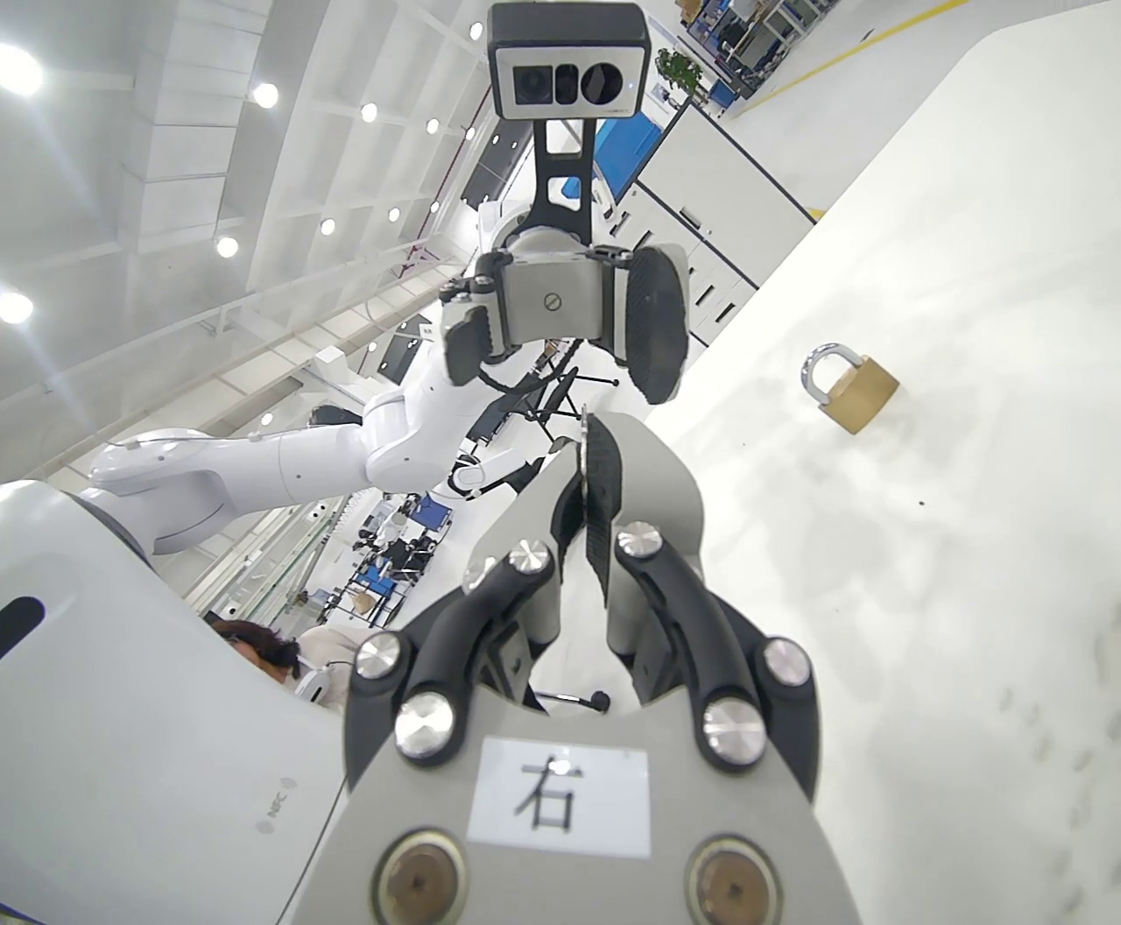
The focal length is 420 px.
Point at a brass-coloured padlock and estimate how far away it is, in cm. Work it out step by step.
Position in the image: (855, 390)
Edge pixels: (820, 410), (866, 356)
Apparent size = √((866 - 820)² + (410 - 356)²) = 71 px
Physical size ≈ 4.3 cm
Distance = focal length · physical size / apparent size = 420 · 4.3 / 71 = 25.4 cm
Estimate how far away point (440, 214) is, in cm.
589.2
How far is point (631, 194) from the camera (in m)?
2.00
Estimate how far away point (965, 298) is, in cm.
24.8
